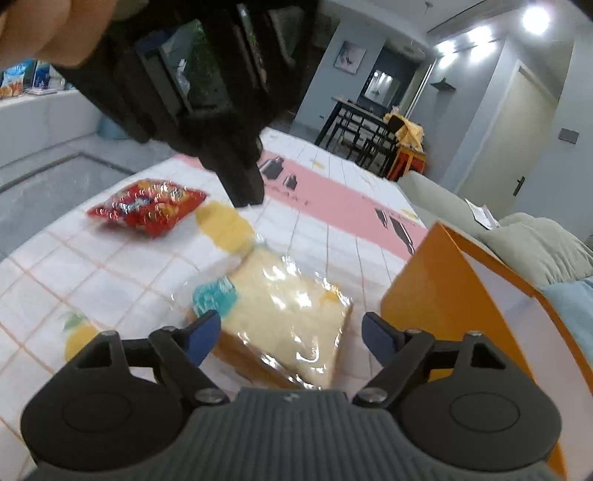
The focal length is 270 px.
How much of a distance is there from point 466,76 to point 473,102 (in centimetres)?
61.7

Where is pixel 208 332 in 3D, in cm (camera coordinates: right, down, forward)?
(-3.4, 3.4, 10.9)

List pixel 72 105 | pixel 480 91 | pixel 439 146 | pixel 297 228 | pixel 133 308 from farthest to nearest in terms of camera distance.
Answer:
pixel 439 146 > pixel 480 91 > pixel 72 105 > pixel 297 228 > pixel 133 308

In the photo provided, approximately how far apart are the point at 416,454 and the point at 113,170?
4.507ft

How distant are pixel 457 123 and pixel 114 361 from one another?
3127mm

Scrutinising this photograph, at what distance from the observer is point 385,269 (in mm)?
358

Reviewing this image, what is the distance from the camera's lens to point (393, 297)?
0.851 feet

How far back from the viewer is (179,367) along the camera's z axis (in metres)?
0.067

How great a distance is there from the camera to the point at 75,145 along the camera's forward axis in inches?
43.61

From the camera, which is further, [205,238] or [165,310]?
[205,238]

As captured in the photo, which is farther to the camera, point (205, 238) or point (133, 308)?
point (205, 238)

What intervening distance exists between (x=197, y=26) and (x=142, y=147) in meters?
1.649

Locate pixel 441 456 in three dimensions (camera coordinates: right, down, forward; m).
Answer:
(0.027, 0.037, 0.034)

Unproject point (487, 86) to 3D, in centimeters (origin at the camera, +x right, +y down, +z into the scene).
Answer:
(189.7, -156.8, 180.2)

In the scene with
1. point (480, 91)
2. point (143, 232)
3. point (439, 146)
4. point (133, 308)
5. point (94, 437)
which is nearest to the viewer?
point (94, 437)

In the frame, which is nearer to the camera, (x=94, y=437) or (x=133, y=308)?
(x=94, y=437)

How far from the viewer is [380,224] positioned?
508 millimetres

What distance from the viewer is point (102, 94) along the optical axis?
0.288ft

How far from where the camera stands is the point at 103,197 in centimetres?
24.4

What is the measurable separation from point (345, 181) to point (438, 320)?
1.833 feet

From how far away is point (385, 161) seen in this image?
129.52 inches

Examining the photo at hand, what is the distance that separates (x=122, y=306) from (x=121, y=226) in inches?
3.72

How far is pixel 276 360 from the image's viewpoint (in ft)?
0.498
